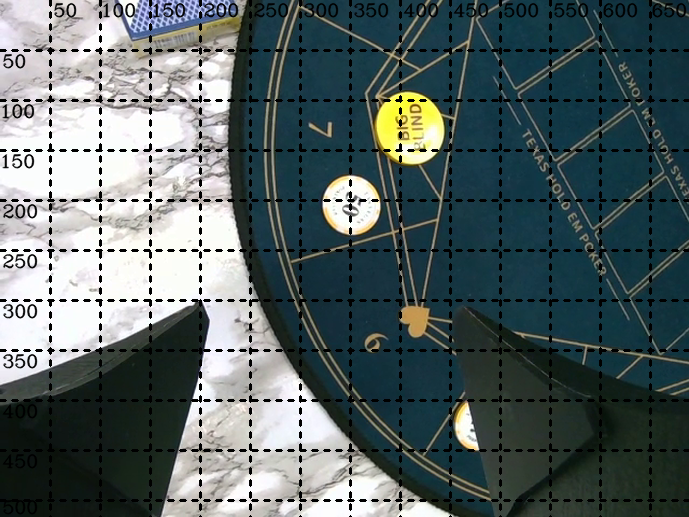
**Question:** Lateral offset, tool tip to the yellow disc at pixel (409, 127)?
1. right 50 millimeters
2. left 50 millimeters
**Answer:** 1.

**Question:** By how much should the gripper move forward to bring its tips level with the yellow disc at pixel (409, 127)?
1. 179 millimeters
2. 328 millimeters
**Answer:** 1.

